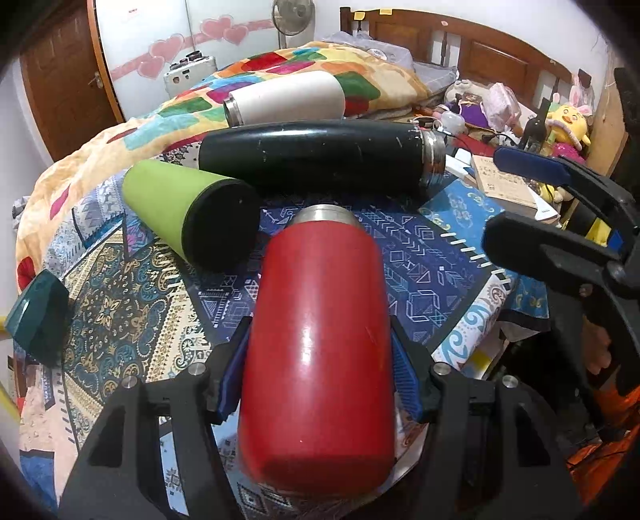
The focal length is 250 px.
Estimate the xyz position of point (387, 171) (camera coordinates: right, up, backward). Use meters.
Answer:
(0.050, 0.065, -0.172)

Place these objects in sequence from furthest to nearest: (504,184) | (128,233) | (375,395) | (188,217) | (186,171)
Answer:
(504,184) > (128,233) > (186,171) > (188,217) > (375,395)

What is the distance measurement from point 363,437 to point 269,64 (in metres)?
1.10

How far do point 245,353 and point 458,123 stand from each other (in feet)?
2.29

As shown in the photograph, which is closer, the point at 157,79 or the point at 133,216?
the point at 133,216

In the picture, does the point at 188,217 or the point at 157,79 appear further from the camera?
the point at 157,79

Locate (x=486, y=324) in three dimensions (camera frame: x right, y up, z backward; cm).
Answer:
(10.6, -4.3, -12.8)

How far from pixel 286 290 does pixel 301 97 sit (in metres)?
0.24

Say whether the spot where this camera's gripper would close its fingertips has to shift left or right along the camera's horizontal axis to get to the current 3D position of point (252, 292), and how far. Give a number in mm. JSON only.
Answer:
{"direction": "left", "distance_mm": 45}

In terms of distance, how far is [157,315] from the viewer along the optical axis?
149mm

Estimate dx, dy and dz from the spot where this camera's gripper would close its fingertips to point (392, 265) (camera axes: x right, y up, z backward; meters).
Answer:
(0.048, 0.030, -0.030)

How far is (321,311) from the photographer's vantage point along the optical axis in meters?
0.08

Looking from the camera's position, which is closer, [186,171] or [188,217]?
[188,217]

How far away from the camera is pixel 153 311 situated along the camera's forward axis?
15.0cm

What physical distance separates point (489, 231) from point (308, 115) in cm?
24.9

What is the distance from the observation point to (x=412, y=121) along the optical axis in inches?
27.47

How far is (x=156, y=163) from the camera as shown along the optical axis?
18.1 cm

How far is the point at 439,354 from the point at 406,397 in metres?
0.06

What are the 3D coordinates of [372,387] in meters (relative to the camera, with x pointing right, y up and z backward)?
(0.017, -0.042, -0.071)

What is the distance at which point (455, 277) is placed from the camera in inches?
5.94

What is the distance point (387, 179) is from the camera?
17.9 centimetres

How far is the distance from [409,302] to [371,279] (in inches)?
2.28

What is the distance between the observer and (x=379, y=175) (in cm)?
17.6

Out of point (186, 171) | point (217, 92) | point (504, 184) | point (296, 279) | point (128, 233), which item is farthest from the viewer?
point (217, 92)

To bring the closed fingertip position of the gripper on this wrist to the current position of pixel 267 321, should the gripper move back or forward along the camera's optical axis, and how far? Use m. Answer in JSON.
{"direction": "back", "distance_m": 0.044}

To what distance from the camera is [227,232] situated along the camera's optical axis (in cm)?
14.7

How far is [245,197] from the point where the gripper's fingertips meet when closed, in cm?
8.9
